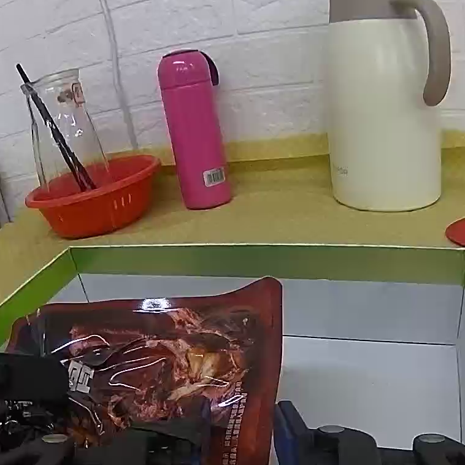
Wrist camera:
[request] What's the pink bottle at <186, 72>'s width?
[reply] About 60 mm.
